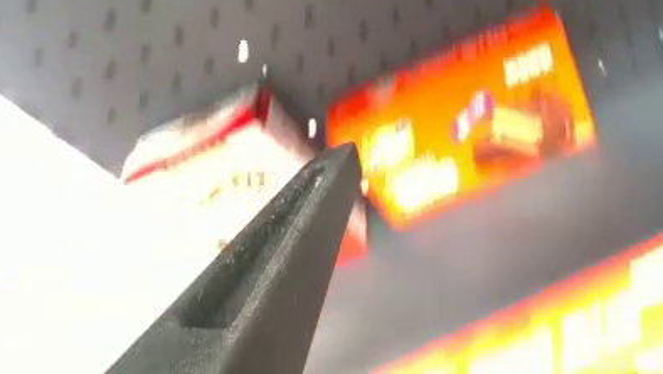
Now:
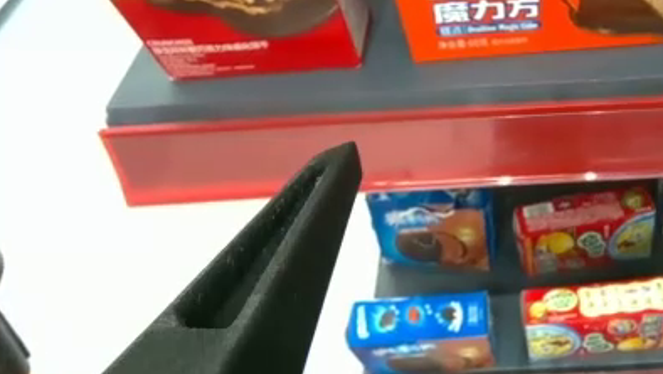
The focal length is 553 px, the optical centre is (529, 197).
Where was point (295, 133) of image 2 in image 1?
out of view
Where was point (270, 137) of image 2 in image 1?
out of view
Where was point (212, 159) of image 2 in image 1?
out of view
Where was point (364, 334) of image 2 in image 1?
out of view
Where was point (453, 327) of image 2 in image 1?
out of view
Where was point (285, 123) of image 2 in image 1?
out of view
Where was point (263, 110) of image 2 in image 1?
out of view
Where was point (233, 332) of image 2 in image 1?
on the gripper
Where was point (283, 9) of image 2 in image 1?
out of view
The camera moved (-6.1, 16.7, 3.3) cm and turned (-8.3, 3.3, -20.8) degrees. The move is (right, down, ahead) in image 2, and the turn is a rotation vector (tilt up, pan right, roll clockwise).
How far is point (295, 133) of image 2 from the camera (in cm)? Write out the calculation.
Same point in image 1: out of view, so can't triangulate
Depth by eye ≈ 24.0 cm
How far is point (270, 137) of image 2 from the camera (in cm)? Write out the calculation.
Same point in image 1: out of view, so can't triangulate
Depth by eye ≈ 24.0 cm
